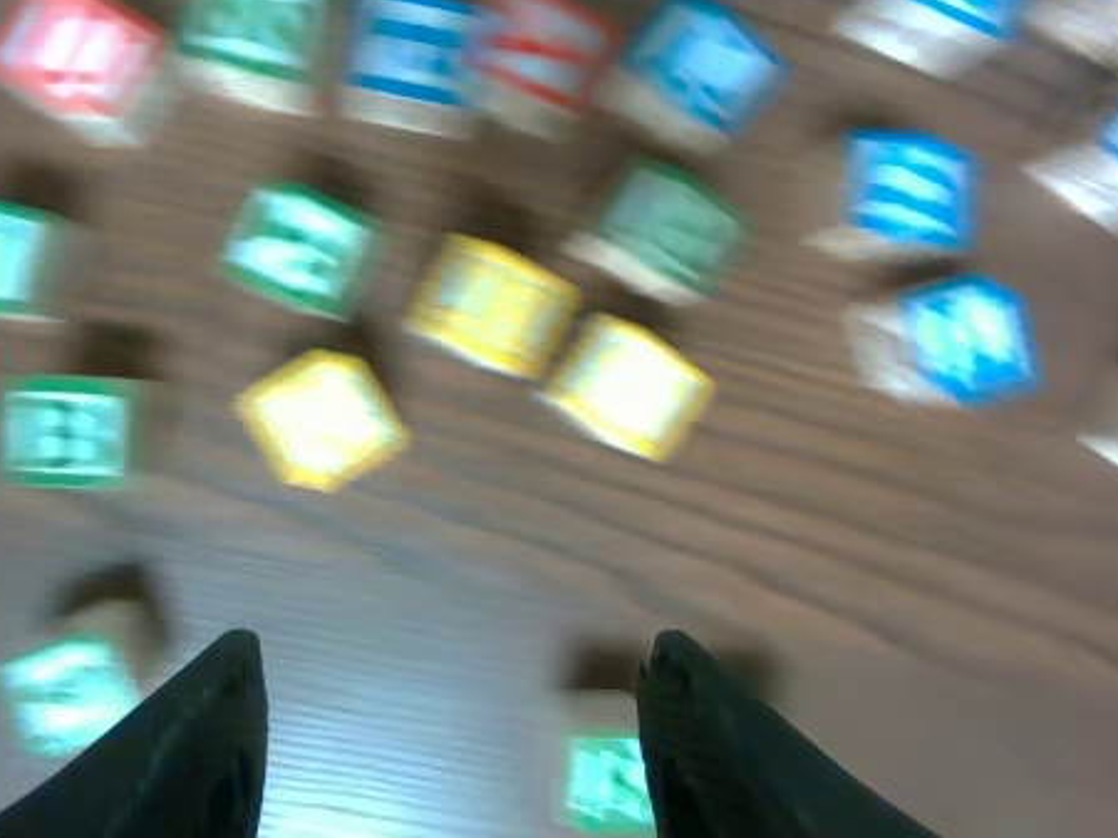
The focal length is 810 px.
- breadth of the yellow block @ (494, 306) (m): 0.033
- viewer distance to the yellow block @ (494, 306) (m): 0.231
